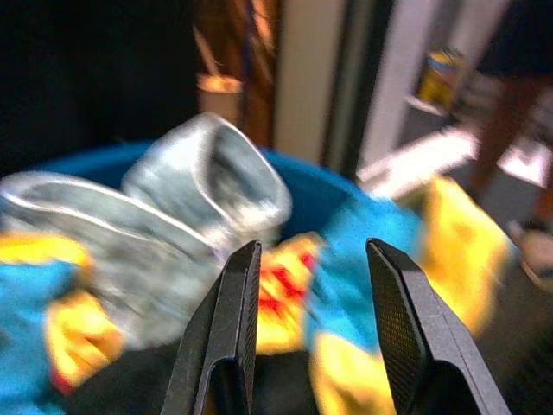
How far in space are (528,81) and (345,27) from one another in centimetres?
51.1

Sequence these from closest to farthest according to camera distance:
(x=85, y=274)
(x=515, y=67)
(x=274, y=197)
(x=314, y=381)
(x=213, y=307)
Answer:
(x=213, y=307) < (x=314, y=381) < (x=85, y=274) < (x=274, y=197) < (x=515, y=67)

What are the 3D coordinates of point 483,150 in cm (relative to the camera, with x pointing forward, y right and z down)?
(108.2, 65.2, -16.9)

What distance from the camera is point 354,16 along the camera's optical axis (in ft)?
3.00

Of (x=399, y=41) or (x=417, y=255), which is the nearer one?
(x=417, y=255)

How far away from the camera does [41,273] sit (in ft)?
0.67

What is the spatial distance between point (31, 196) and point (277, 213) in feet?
0.60

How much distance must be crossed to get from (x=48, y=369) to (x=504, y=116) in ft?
3.88

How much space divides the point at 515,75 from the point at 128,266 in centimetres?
108.7

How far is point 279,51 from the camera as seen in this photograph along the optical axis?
1.13 metres

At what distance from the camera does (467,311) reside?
0.17 metres

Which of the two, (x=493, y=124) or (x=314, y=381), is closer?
(x=314, y=381)

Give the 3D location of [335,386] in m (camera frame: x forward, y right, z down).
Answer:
(0.173, 0.031, 0.090)

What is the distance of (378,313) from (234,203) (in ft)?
0.77

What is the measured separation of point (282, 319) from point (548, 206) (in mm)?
1113

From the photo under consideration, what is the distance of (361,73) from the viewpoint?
103.0 cm

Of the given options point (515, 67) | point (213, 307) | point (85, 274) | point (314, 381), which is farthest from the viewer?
point (515, 67)

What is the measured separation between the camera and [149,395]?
15.8 centimetres

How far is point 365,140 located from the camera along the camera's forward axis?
3.755 ft

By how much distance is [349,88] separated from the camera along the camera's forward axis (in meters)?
1.06

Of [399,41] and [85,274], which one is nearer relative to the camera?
[85,274]

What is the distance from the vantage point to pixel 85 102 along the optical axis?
0.31 m

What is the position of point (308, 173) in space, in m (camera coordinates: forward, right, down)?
(0.317, 0.031, -0.028)
